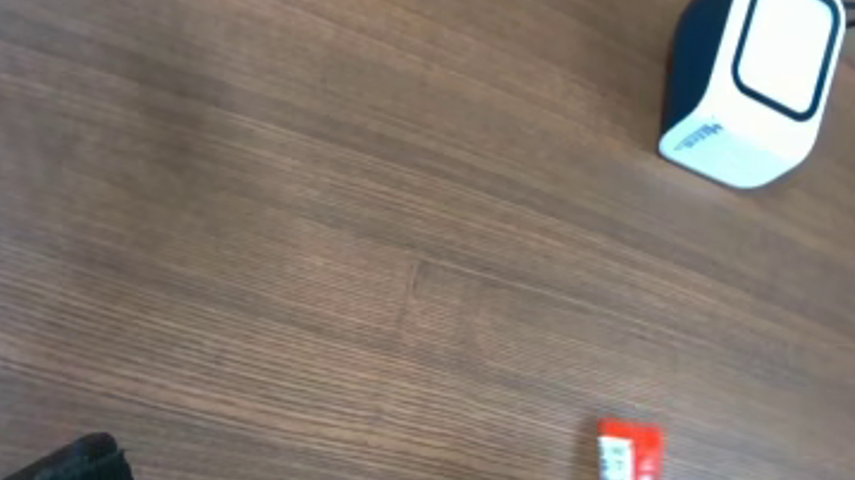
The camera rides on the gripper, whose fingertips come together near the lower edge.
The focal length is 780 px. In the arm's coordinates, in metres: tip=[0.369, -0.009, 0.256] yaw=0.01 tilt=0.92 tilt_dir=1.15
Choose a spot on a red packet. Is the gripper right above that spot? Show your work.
Red packet: at (629, 440)
Going straight down, the gripper lands at: (202, 478)
Offset right in the picture ≈ 0.217 m
Offset up in the picture ≈ 0.022 m
Picture right, in the arm's axes = (cos(yaw), sin(yaw)) = (cos(0.01), sin(0.01)) = (1.000, 0.010)
Picture up, in the arm's axes = (-sin(yaw), cos(yaw)) = (-0.010, 1.000)
Move = offset right × picture right + offset up × picture up = 0.217 × (1.000, 0.010) + 0.022 × (-0.010, 1.000) = (0.217, 0.024) m
Target = tip + move = (0.369, -0.009) + (0.217, 0.024) = (0.586, 0.015) m
Length of the move = √(0.217² + 0.024²) = 0.218 m
Lined up (within 0.02 m)? 0.218 ≥ 0.02, so no
